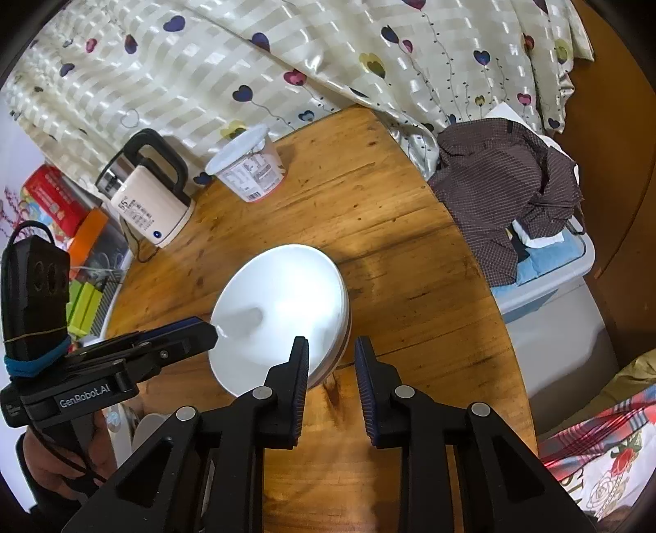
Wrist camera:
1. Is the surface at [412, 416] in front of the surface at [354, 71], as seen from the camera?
Yep
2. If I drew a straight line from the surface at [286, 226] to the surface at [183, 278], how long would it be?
20.6 centimeters
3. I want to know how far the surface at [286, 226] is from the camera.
30.8 centimeters
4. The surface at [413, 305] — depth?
18.5 centimeters
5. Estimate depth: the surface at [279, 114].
50.4 centimeters
